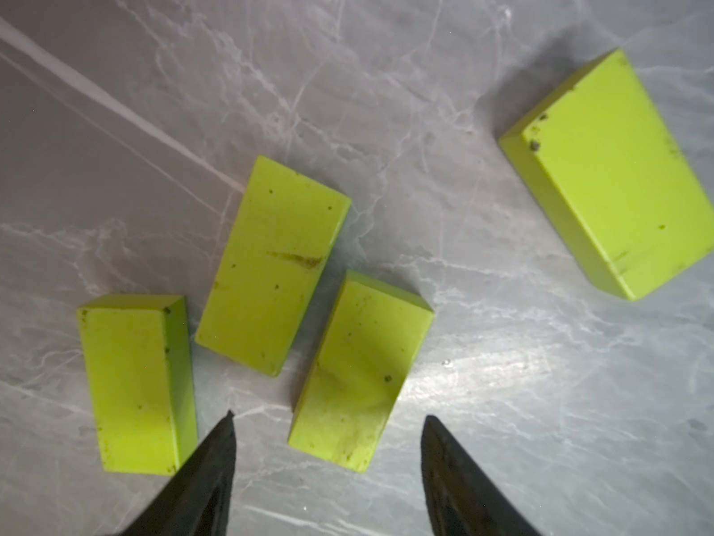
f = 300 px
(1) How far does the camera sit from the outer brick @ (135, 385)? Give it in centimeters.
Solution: 9.5 cm
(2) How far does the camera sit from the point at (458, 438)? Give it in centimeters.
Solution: 12.2 cm
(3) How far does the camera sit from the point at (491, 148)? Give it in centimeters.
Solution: 9.9 cm
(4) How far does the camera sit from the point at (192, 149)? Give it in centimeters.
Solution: 9.4 cm
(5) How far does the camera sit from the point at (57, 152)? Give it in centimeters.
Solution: 9.2 cm
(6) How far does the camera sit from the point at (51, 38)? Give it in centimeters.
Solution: 8.5 cm
